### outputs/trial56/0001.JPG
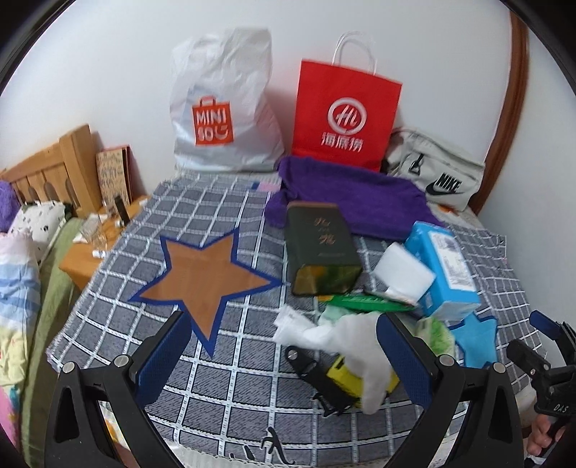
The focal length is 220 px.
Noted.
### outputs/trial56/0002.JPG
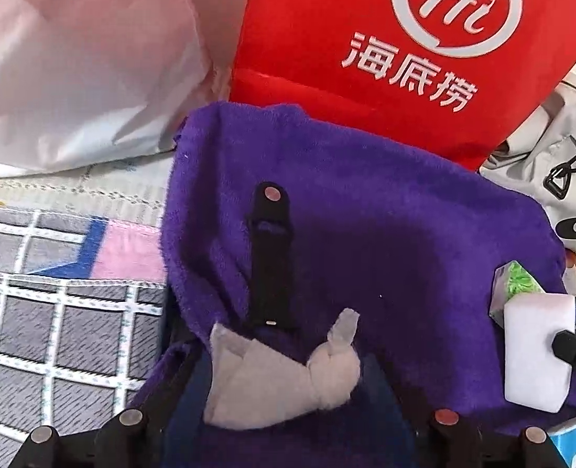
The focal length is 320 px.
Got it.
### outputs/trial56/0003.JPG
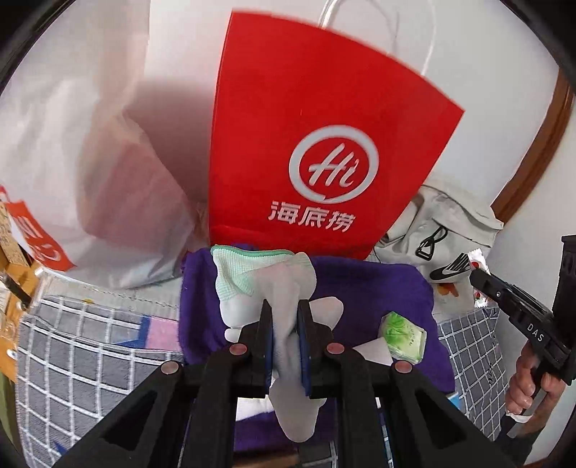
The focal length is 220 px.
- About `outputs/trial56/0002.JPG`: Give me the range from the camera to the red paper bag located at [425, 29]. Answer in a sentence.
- The camera is separated from the red paper bag located at [425, 29] by 15.5cm.
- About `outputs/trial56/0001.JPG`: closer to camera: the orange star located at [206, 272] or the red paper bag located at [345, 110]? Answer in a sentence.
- Weighing the orange star located at [206, 272] against the red paper bag located at [345, 110] for camera distance, the nearer is the orange star.
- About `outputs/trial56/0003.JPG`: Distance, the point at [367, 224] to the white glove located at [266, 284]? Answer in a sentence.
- The real-world distance between the point at [367, 224] and the white glove located at [266, 284] is approximately 17.2cm.
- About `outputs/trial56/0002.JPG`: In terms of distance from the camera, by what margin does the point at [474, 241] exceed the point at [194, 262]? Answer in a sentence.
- Subtracting the depth of the point at [194, 262] from that of the point at [474, 241] gives 10.3cm.
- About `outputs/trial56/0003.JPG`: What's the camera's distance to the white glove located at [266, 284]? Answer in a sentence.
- Relative to the camera, the white glove located at [266, 284] sits at a depth of 13.4cm.
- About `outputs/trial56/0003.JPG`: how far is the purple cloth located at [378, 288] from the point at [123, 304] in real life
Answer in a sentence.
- The direct distance between the point at [123, 304] and the purple cloth located at [378, 288] works out to 34.5cm.
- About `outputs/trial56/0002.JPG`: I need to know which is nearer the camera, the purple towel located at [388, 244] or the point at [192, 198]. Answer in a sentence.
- Of the purple towel located at [388, 244] and the point at [192, 198], the shallower in depth is the point at [192, 198].
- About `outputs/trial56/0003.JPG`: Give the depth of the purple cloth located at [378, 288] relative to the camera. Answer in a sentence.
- Relative to the camera, the purple cloth located at [378, 288] sits at a depth of 30.9cm.
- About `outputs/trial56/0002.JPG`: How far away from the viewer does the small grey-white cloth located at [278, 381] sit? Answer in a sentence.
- The estimated depth of the small grey-white cloth located at [278, 381] from the camera is 13.3cm.
